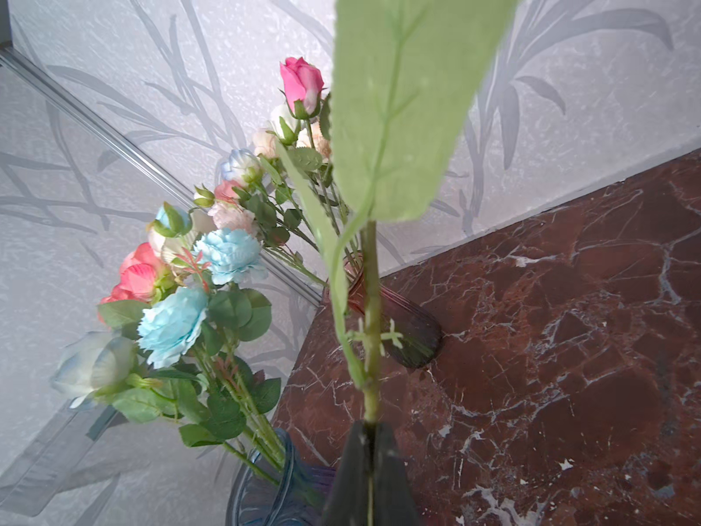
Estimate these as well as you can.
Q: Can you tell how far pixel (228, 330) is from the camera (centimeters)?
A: Maybe 28.8 cm.
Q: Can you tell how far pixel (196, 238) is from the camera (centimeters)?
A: Maybe 30.0 cm.
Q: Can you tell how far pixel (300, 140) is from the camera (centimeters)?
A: Maybe 42.7 cm.
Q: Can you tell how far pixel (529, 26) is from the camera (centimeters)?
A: Maybe 40.5 cm.
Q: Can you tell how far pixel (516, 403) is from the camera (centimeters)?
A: Maybe 37.9 cm.
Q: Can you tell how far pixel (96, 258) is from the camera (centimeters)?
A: Maybe 73.0 cm.
